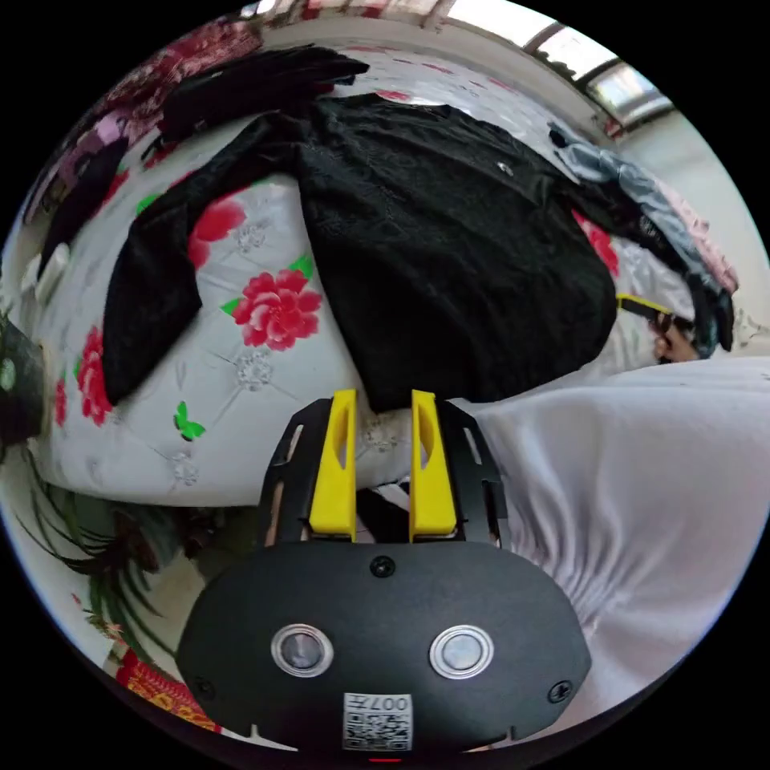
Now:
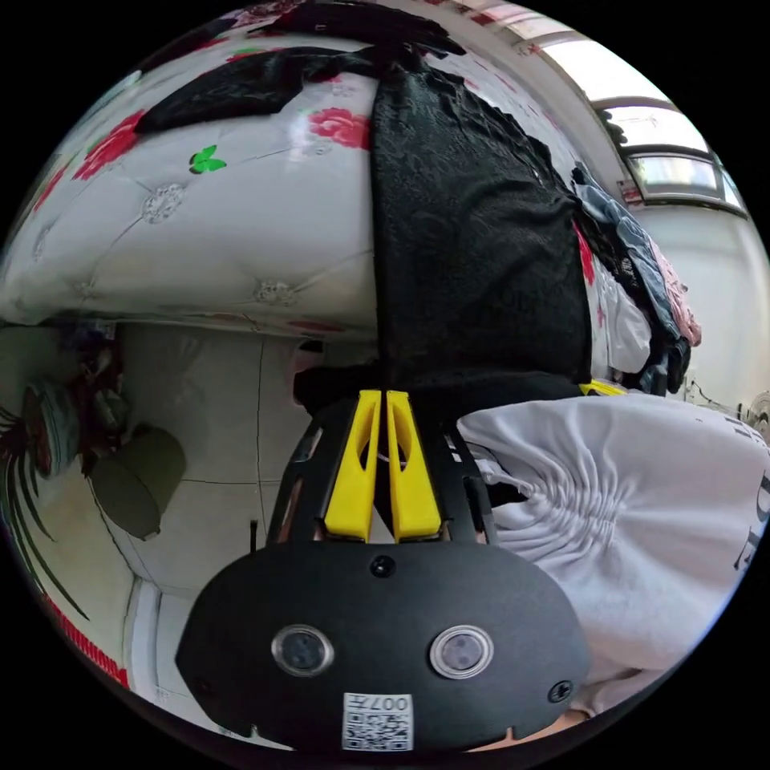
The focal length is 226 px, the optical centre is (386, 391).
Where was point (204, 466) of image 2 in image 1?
hidden
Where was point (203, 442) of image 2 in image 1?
hidden
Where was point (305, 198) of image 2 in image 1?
[278, 419]
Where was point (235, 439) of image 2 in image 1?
hidden
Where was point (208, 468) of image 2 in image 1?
hidden
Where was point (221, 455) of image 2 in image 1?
hidden
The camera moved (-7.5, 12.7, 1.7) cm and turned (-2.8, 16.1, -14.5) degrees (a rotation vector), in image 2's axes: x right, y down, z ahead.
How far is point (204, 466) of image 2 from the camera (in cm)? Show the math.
Match in image 1: hidden, so can't triangulate
Depth by eye: about 57.6 cm
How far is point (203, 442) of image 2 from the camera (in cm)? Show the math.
Match in image 1: hidden, so can't triangulate
Depth by eye: about 56.4 cm
